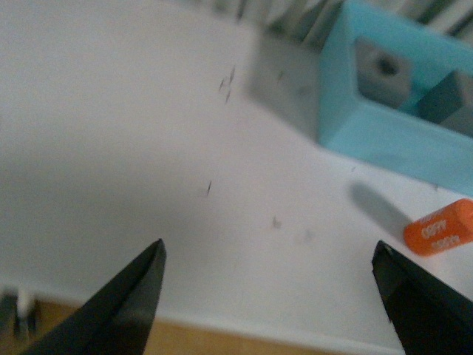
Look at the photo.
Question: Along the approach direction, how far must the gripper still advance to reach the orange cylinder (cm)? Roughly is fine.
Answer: Around 18 centimeters to go.

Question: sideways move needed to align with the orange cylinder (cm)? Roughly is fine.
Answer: 23 centimeters to the right or so.

